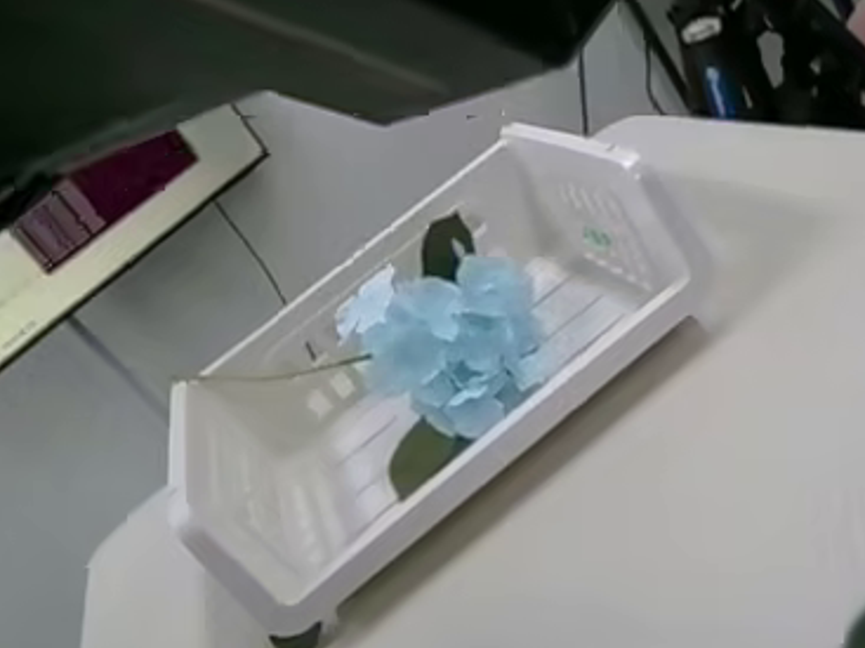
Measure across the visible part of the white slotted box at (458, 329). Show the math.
True size ≈ 36.1 cm
Endpoints: (191, 551), (649, 172)
Apparent size = √((649 − 191)² + (551 − 172)²) = 594 px
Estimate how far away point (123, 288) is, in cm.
214.7
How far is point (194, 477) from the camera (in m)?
0.596
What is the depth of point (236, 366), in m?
0.762
